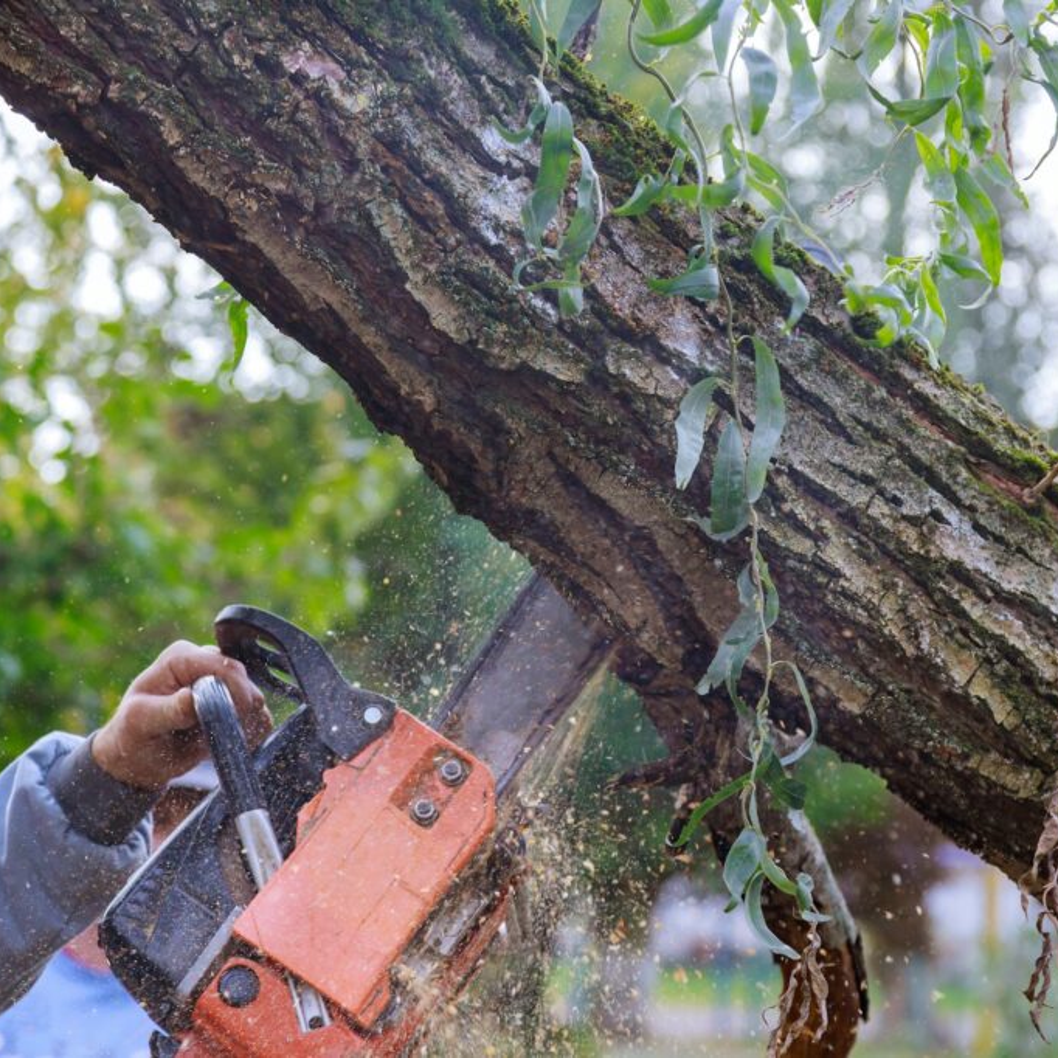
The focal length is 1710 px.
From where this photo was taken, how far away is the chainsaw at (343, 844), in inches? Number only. 40.2
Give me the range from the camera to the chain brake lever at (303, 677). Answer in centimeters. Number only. 106.8
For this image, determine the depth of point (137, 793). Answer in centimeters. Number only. 117.1
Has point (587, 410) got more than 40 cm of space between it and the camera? yes
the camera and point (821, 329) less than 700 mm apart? no
